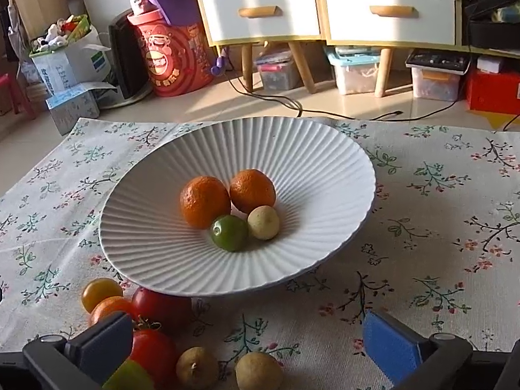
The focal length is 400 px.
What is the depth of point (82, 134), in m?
0.540
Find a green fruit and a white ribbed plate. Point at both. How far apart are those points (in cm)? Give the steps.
Green fruit: pixel (228, 232), depth ≈ 28.1 cm
White ribbed plate: pixel (323, 176), depth ≈ 31.0 cm
Gap in the image plane ≈ 8.5 cm
Depth gap = 31.0 − 28.1 = 2.9 cm
Distance = √(gap in the image plane² + depth gap²) = √(8.5² + 2.9²) = 9.0 cm
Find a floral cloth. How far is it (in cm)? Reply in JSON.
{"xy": [490, 239], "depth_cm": 25.1}
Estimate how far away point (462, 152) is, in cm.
33.3
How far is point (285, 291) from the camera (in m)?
0.260
